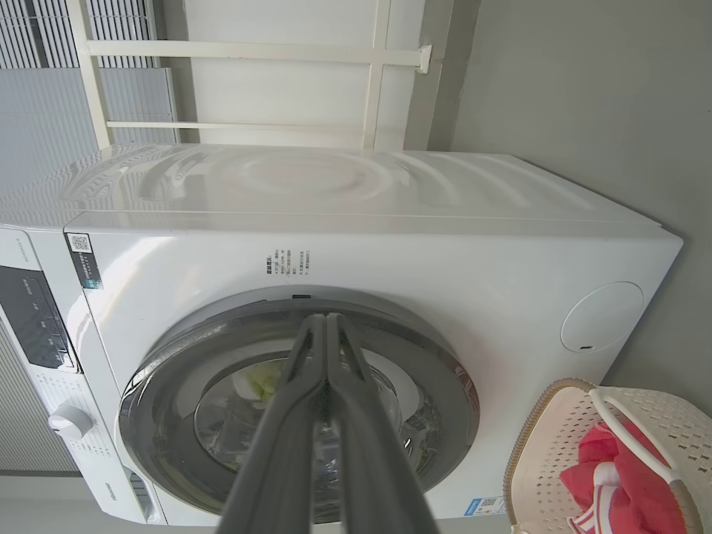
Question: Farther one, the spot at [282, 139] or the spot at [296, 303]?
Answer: the spot at [282, 139]

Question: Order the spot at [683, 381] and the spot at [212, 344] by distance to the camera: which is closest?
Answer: the spot at [212, 344]

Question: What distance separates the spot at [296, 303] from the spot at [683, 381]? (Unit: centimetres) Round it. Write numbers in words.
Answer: forty-four centimetres

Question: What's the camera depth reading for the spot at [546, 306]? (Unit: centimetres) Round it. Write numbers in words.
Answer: forty-three centimetres

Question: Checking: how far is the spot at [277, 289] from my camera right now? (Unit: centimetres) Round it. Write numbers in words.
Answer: thirty-seven centimetres

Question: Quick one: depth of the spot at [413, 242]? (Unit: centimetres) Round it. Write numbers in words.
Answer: thirty-seven centimetres

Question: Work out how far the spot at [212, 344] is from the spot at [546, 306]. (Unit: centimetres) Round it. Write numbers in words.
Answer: thirty-seven centimetres

